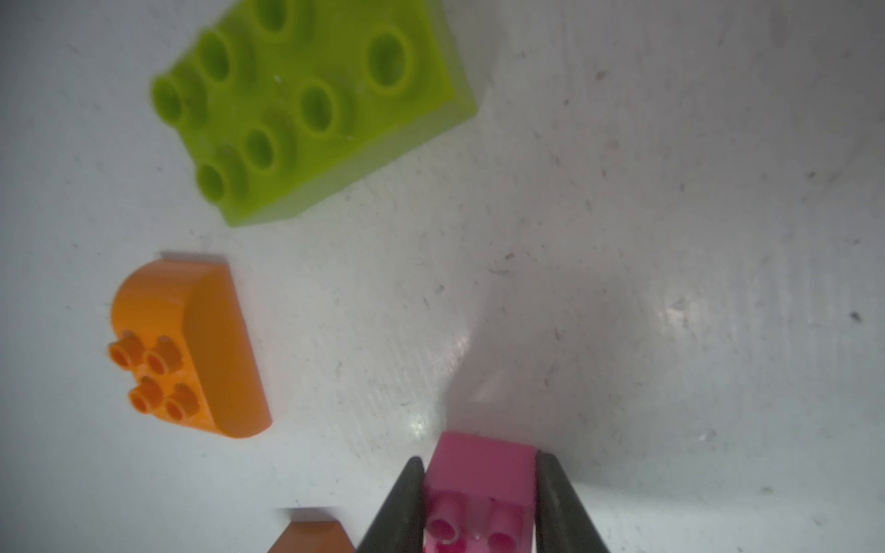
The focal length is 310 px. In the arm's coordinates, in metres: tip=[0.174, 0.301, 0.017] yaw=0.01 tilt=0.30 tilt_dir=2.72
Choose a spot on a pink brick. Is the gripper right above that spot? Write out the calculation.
Pink brick: at (478, 484)
Going straight down, the gripper lands at: (477, 466)
Gap right in the image ≈ 0.003 m
Gap up in the image ≈ 0.009 m (measured in the arm's xy plane; from this camera angle, the point appears below the landing spot)
Image right, in the arm's axes = (cos(yaw), sin(yaw)) = (cos(0.01), sin(0.01)) = (1.000, 0.010)
Image up, in the arm's axes = (-sin(yaw), cos(yaw)) = (-0.010, 1.000)
Move = gap right * image right + gap up * image up = 0.003 * (1.000, 0.010) + 0.009 * (-0.010, 1.000) = (0.003, 0.009) m
Goal = tip + move = (0.174, 0.301) + (0.003, 0.009) = (0.177, 0.310) m
Length of the move = sqrt(0.003^2 + 0.009^2) = 0.009 m
Lined up (within 0.02 m)? 0.009 < 0.02, so yes
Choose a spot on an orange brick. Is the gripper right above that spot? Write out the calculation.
Orange brick: at (191, 349)
Going straight down, the gripper lands at: (477, 466)
Gap right in the image ≈ -0.088 m
Gap up in the image ≈ 0.032 m
Image right, in the arm's axes = (cos(yaw), sin(yaw)) = (cos(0.01), sin(0.01)) = (1.000, 0.010)
Image up, in the arm's axes = (-sin(yaw), cos(yaw)) = (-0.010, 1.000)
Move = gap right * image right + gap up * image up = -0.088 * (1.000, 0.010) + 0.032 * (-0.010, 1.000) = (-0.088, 0.031) m
Goal = tip + move = (0.174, 0.301) + (-0.088, 0.031) = (0.086, 0.332) m
Length of the move = sqrt((-0.088)^2 + 0.031^2) = 0.093 m
Lined up (within 0.02 m)? 0.093 >= 0.02, so no
